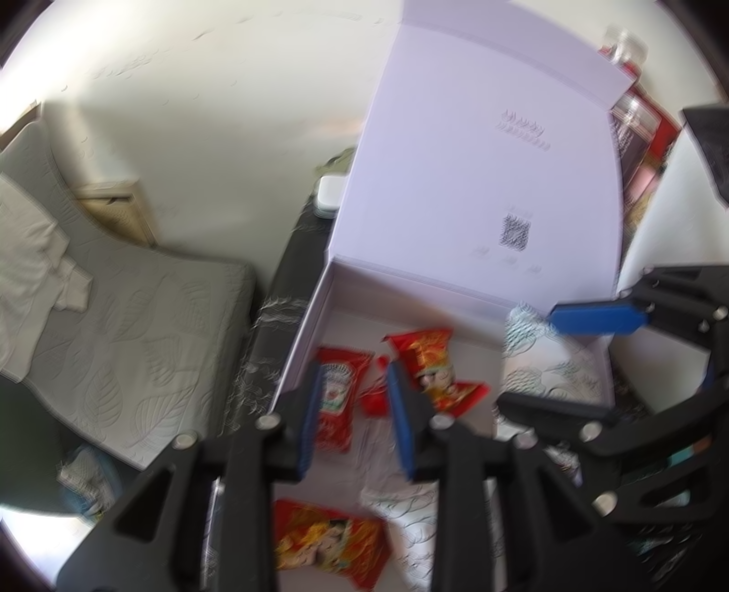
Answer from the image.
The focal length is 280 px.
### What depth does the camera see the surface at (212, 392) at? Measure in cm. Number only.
44.0

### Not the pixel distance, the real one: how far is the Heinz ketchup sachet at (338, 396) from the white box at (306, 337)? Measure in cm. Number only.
4.1

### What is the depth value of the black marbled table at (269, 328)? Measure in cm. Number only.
20.2

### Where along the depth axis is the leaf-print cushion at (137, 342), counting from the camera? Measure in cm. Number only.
43.8

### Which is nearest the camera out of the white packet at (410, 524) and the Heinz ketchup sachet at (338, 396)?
white packet

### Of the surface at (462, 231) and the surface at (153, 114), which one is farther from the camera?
surface at (153, 114)

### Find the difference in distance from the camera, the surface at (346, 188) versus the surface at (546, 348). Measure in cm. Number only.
3.6

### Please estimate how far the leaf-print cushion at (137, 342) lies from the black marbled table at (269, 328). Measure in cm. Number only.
45.6

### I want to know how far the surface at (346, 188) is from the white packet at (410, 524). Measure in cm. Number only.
18.8

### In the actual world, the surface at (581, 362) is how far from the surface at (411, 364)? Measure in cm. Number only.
10.5

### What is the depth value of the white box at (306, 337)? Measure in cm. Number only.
15.0

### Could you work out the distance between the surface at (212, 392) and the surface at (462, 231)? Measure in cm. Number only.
48.4

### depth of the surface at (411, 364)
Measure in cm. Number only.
16.3

